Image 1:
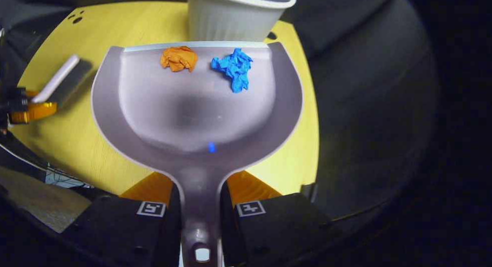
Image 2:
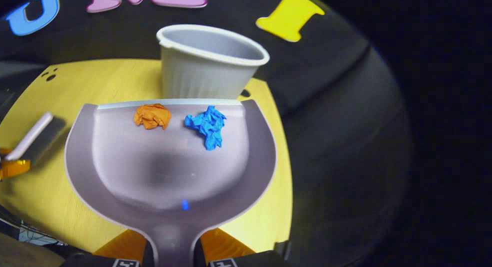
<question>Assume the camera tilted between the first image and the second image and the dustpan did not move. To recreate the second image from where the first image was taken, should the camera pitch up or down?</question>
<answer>up</answer>
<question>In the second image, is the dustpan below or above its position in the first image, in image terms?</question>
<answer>below</answer>
